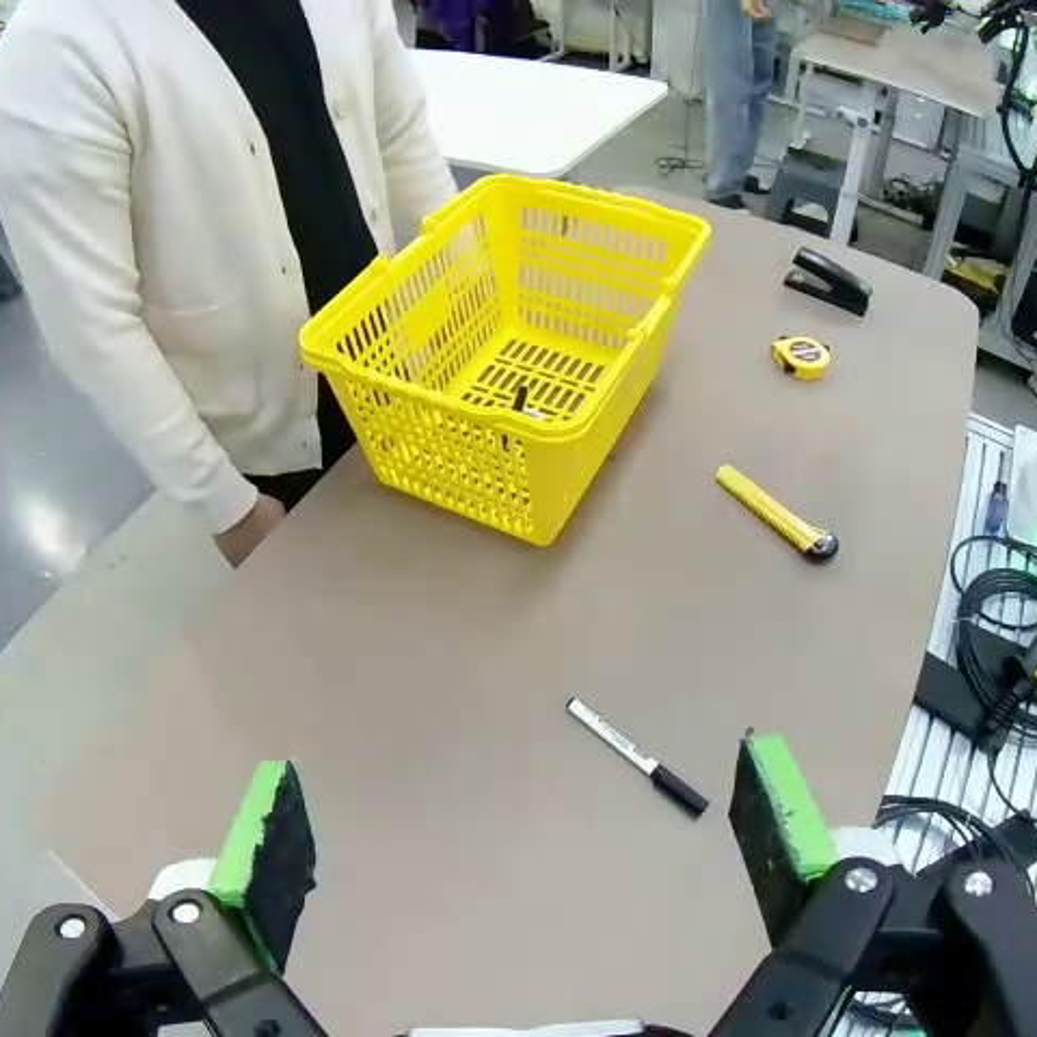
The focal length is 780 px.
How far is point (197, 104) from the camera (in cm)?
54.0
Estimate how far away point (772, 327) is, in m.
0.91
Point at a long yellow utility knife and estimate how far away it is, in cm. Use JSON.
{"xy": [819, 545], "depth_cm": 68.3}
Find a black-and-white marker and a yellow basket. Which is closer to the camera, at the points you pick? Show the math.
Black-and-white marker: at (660, 776), depth ≈ 56.6 cm
Yellow basket: at (534, 290), depth ≈ 86.0 cm
Depths: 56.6 < 86.0
Answer: black-and-white marker
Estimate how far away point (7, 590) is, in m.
1.83
